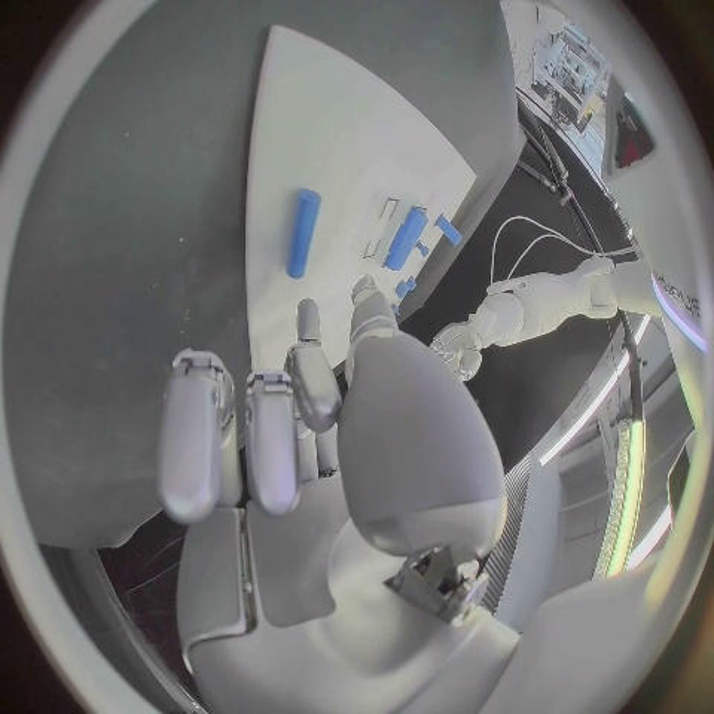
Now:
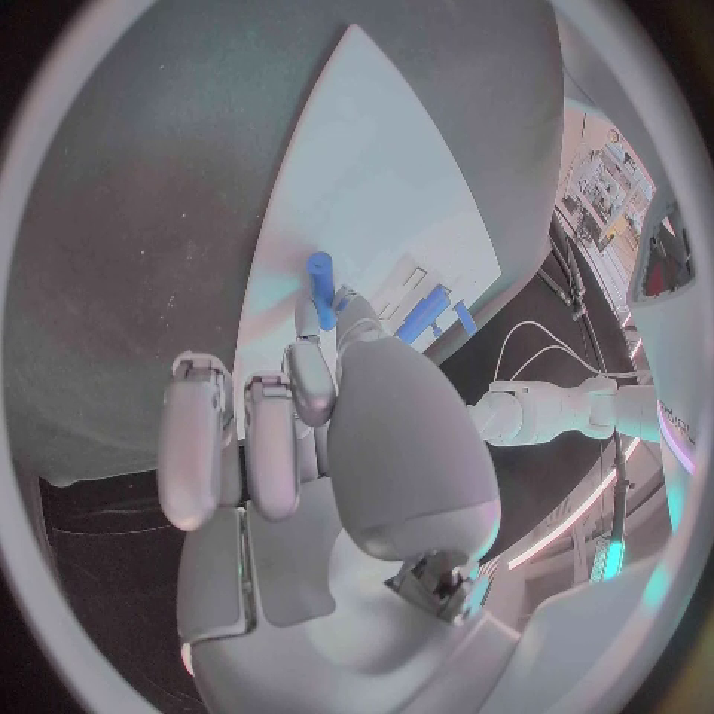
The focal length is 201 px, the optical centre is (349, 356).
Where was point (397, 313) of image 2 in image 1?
[381, 245]
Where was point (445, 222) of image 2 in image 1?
[405, 149]
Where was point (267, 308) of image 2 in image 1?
[266, 284]
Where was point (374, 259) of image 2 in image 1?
[348, 206]
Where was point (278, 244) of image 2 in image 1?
[264, 227]
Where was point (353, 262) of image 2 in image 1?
[330, 215]
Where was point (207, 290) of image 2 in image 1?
[213, 291]
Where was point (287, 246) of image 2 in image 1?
[271, 225]
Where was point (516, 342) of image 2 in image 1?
[507, 240]
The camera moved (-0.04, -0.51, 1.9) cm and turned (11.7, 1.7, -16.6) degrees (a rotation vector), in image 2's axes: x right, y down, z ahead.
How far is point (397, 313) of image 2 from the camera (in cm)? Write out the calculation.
Same point in image 1: (381, 245)
Lens distortion: too large to triangulate
Estimated depth ≈ 18.9 cm
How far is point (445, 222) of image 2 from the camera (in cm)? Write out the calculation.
Same point in image 1: (405, 149)
Lens distortion: too large to triangulate
Estimated depth ≈ 13.8 cm
